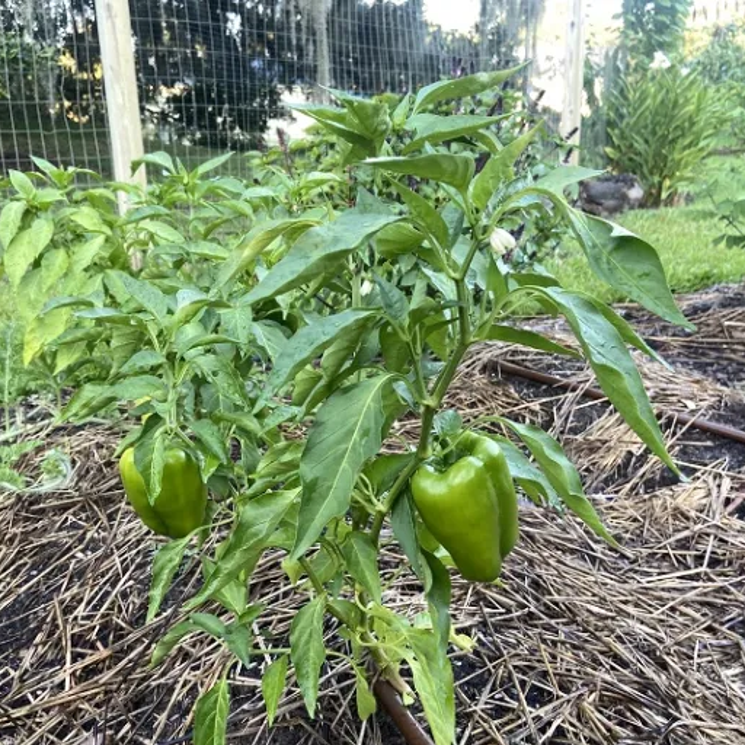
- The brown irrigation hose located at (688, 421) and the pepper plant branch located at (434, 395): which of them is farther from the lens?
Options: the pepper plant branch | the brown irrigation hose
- the brown irrigation hose
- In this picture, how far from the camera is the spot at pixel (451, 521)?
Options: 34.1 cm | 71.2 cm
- 71.2 cm
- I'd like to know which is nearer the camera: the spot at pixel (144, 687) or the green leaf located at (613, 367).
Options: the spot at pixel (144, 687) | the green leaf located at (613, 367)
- the green leaf located at (613, 367)
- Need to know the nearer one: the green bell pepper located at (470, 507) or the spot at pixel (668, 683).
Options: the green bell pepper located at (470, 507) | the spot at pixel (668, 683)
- the green bell pepper located at (470, 507)
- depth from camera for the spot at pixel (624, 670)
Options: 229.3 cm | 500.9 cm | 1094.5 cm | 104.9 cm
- 104.9 cm
